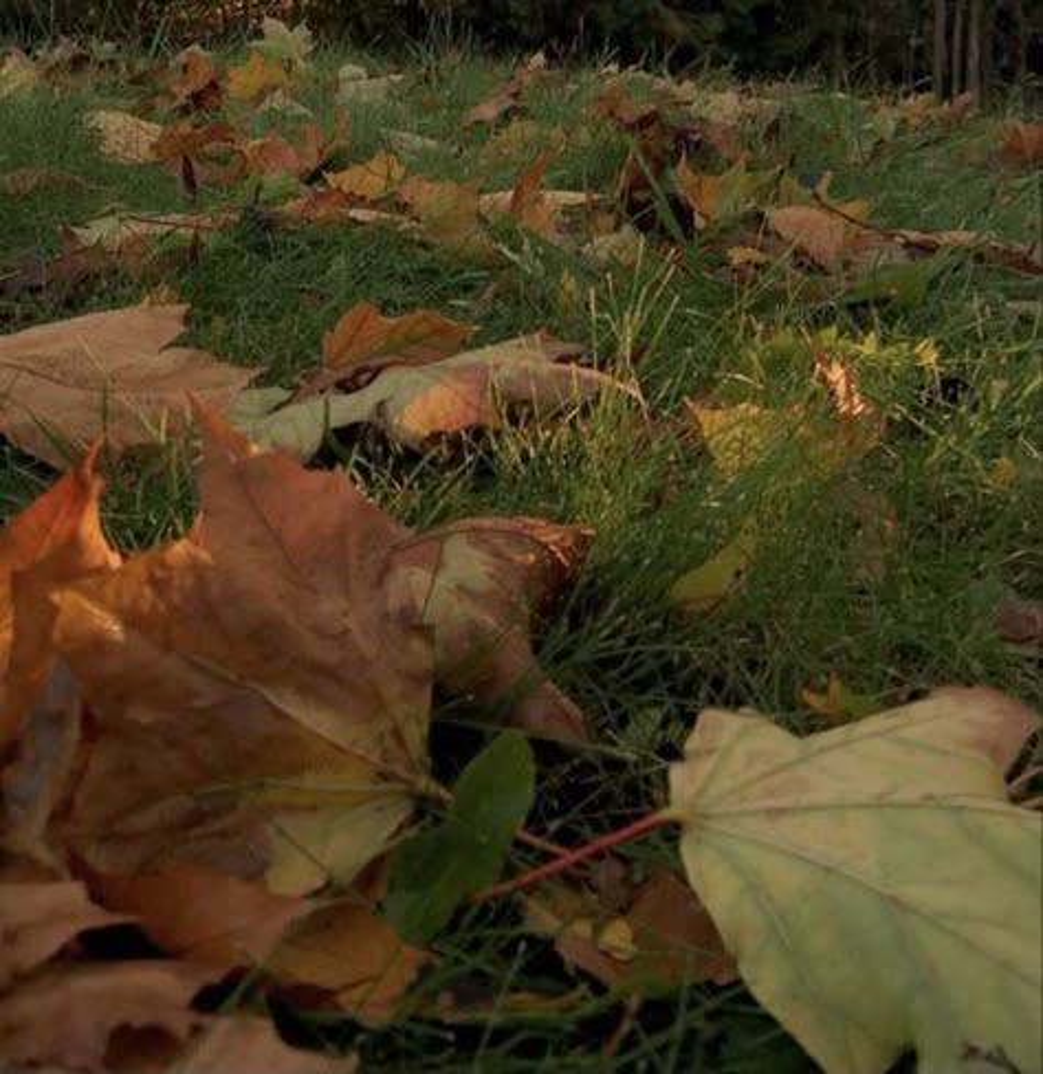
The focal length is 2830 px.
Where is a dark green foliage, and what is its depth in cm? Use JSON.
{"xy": [463, 841], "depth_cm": 65.3}
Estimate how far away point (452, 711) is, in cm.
72.2
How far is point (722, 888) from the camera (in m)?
0.63
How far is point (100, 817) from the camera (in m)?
0.63
